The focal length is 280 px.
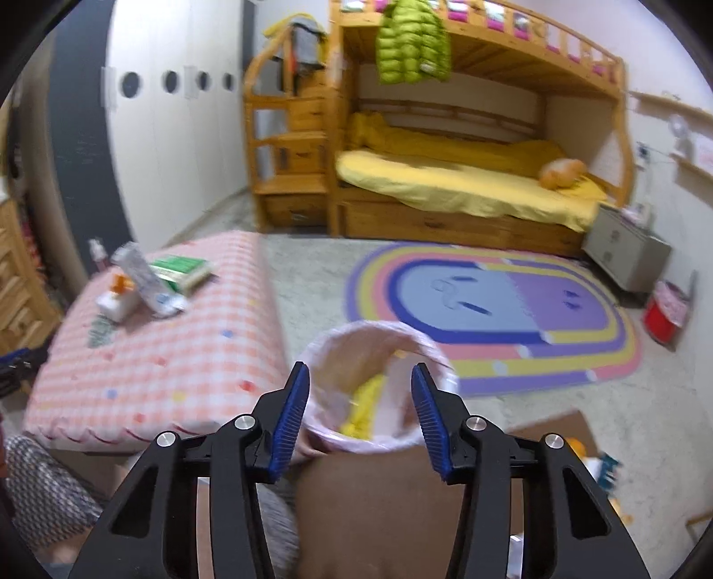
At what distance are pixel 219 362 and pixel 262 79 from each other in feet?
9.595

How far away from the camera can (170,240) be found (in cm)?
140.4

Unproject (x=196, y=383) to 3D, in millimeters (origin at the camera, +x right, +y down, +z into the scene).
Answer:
(-176, 87, 248)

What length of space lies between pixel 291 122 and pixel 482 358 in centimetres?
193.5

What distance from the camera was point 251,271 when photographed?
1.538 ft

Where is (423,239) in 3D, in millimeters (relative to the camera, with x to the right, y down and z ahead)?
(332, -334, 1402)

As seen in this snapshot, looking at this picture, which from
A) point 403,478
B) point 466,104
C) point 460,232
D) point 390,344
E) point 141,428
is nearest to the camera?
point 141,428

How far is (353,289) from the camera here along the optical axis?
1.089 m

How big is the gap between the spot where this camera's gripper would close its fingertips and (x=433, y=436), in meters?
0.057

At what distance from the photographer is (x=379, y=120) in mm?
1914

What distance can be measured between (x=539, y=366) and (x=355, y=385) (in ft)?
2.076

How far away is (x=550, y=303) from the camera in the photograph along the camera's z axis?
1017mm

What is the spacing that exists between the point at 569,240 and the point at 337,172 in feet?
4.603

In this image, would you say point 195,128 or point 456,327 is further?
point 195,128

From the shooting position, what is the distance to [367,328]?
536 mm

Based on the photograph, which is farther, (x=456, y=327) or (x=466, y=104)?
(x=466, y=104)

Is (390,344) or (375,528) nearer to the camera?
(375,528)

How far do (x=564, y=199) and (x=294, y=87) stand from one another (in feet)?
6.857

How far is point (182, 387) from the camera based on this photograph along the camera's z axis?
0.242 m

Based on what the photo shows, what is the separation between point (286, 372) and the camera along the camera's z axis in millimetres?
397

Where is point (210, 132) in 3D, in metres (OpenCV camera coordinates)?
(-1.127, -1.287, 1.544)

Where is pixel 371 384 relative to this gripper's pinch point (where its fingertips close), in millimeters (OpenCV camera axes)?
(24, 141, 452)

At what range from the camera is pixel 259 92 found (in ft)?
6.582

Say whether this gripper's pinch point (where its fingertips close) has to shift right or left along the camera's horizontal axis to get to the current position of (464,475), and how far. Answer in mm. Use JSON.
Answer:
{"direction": "right", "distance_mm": 28}

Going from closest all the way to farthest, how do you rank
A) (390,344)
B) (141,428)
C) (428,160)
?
(141,428)
(390,344)
(428,160)

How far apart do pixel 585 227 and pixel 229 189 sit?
8.673ft

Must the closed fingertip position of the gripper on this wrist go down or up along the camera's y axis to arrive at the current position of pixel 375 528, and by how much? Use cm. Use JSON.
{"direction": "down", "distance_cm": 21.8}
